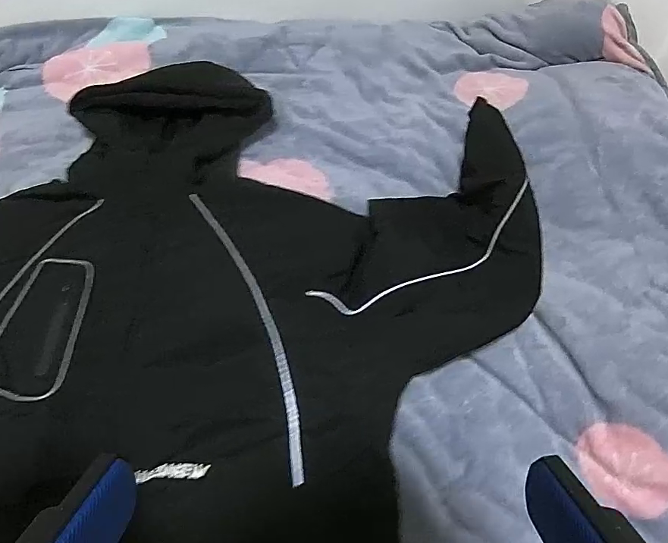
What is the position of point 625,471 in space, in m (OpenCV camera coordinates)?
(0.302, 0.196, 0.381)

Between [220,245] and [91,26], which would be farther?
[91,26]

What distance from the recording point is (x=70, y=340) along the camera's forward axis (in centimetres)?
42.7

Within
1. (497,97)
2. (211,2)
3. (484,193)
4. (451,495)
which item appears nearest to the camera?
(451,495)

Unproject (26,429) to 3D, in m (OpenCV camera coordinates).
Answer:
(-0.295, 0.142, 0.358)

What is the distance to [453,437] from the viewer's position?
1.358ft

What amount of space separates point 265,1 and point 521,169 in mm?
628

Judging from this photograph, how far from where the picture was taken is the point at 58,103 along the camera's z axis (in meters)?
0.673

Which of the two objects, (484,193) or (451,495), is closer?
(451,495)

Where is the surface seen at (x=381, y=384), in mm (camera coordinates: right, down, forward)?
(42, 100, 411)

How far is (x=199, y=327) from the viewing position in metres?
0.448

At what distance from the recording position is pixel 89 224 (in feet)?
1.690

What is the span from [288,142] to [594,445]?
0.550m

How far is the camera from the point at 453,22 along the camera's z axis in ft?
2.727

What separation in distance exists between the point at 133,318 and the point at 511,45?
76.9 cm

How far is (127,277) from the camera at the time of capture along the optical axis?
0.479 metres

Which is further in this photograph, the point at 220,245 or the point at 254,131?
the point at 254,131

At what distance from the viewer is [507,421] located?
42.7 cm

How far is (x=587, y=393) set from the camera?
437 mm

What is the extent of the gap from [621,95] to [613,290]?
32.9 centimetres

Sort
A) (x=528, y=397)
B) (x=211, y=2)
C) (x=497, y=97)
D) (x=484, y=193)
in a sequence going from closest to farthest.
(x=528, y=397) < (x=484, y=193) < (x=497, y=97) < (x=211, y=2)

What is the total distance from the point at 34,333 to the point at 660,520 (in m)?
0.697

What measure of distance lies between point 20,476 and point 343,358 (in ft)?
1.082
